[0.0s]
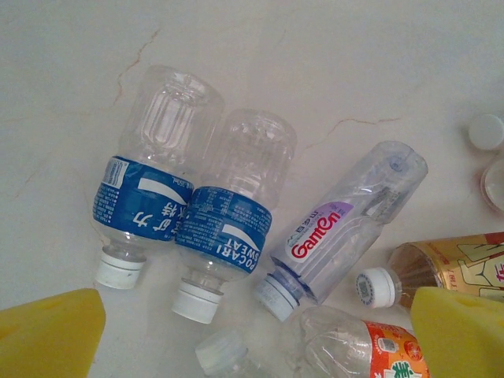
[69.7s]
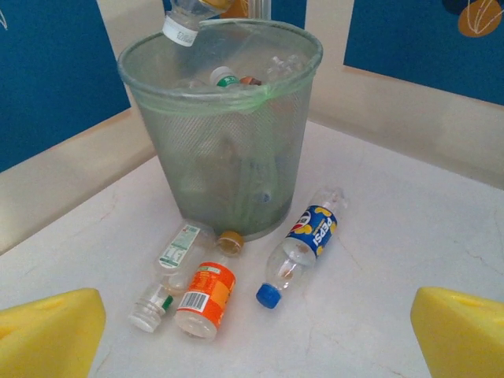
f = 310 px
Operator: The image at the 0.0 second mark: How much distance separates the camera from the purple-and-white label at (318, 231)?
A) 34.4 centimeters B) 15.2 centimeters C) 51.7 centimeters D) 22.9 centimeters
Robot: D) 22.9 centimeters
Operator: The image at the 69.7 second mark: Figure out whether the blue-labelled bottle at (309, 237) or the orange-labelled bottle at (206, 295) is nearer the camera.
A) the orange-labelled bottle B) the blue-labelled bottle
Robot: A) the orange-labelled bottle
